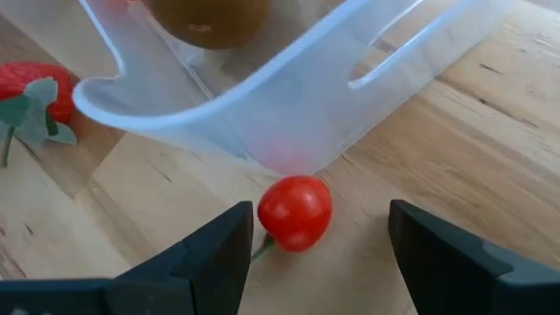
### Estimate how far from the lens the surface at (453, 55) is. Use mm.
Roughly 123 mm

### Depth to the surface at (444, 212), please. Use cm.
Roughly 11.0 cm

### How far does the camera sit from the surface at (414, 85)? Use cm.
Roughly 12.0 cm

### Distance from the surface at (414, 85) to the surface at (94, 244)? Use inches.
Roughly 6.0 in

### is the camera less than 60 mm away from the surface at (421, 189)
No

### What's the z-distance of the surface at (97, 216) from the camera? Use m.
Roughly 0.146 m

